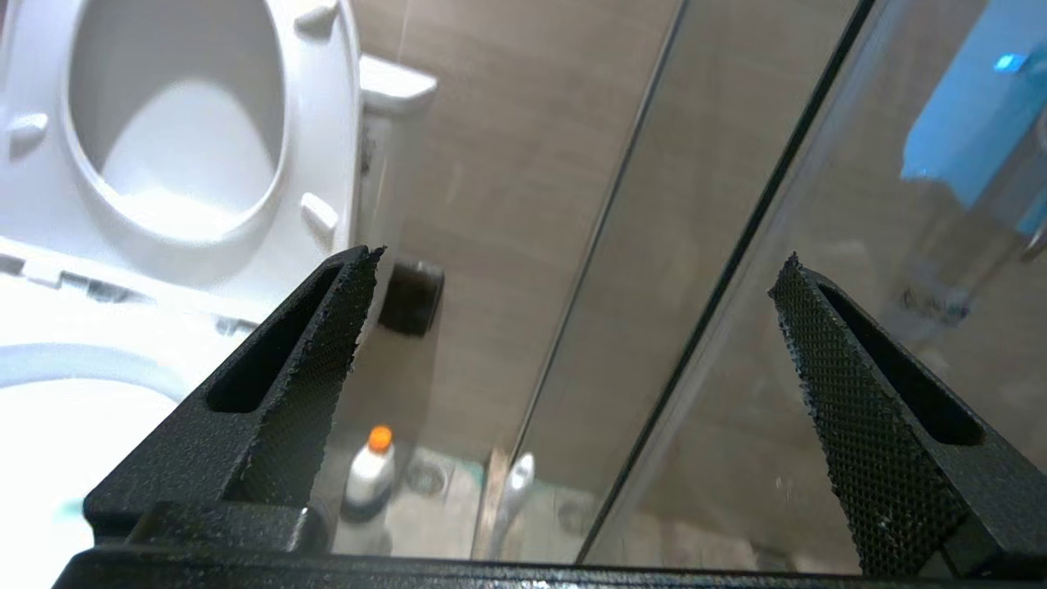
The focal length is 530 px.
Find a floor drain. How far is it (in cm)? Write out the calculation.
Position in the image: (423, 477)
Edge pixels: (406, 472), (446, 485)
Size in pixels = sqrt((446 - 406)^2 + (485 - 472)^2) = 42 px
Physical size: about 8.3 cm
Distance = focal length * physical size / size in pixels = 530 * 8.3 / 42 = 104.7 cm
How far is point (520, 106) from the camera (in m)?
0.810
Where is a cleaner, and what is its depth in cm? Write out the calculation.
Position in the image: (369, 485)
Edge pixels: (345, 488), (390, 491)
Size in pixels = sqrt((390 - 345)^2 + (491 - 488)^2) = 45 px
Physical size: about 6.5 cm
Distance = focal length * physical size / size in pixels = 530 * 6.5 / 45 = 76.6 cm
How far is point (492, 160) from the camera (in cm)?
84.5
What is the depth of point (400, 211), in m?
0.699
